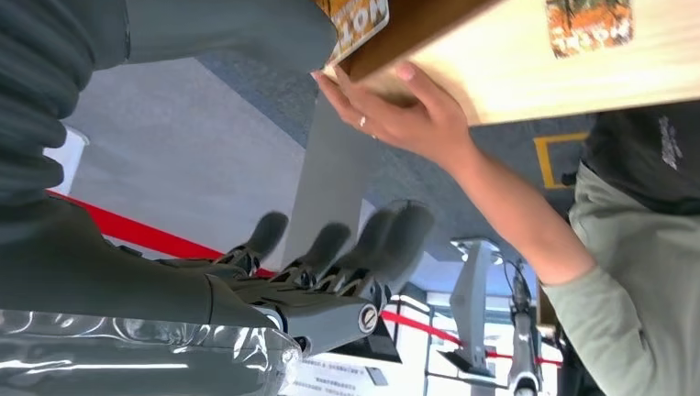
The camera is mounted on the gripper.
### how far away is the spot at pixel <677, 387> from the camera in this shot
I need it in metres. Digits only.
0.482

### how far away is the spot at pixel <679, 343> from the camera in this shot
I need it in metres. Digits only.
0.493

### how far away is the spot at pixel <649, 342> from the camera in this shot
I need it in metres. Digits only.
0.502

### how far away is the spot at pixel <610, 291> from the camera in this shot
I need it in metres. Digits only.
0.503

### how far away is the spot at pixel <664, 388> from the camera in this shot
I need it in metres. Digits only.
0.486

### how far away is the spot at pixel <622, 324> from the camera in this shot
I need it in metres. Digits only.
0.500

### How far do you reckon the spot at pixel <677, 387> is from the spot at pixel <664, 388>? I need it in metres. Digits only.
0.013

### If you stretched a string from the spot at pixel <649, 342> straight to the spot at pixel <610, 291>, how long would it be? I need it in metres. Digits only.
0.076

